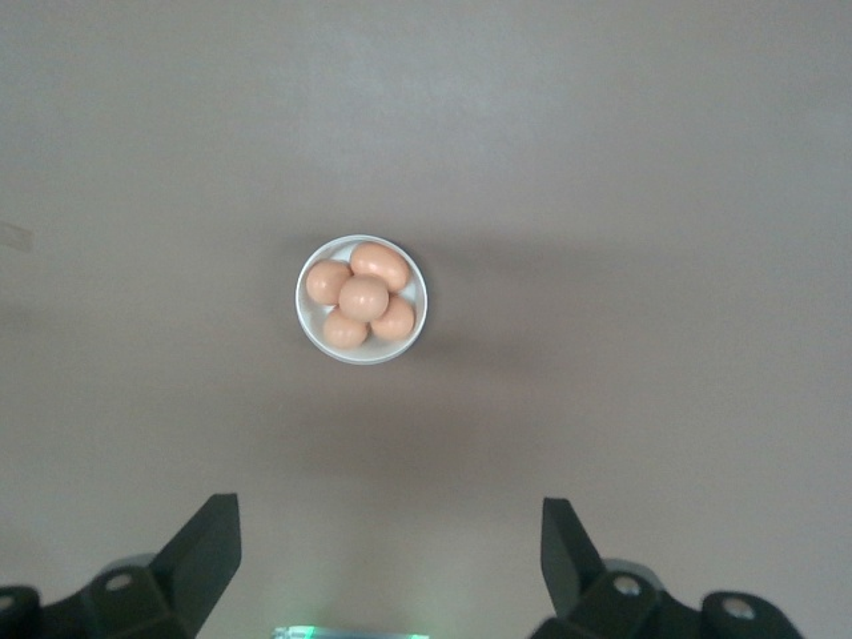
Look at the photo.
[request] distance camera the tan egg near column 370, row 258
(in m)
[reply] 0.462 m
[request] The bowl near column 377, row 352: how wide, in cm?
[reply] 12.0 cm
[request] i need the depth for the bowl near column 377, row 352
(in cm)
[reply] 48.4 cm
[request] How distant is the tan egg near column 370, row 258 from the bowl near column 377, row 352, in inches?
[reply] 3.4 in
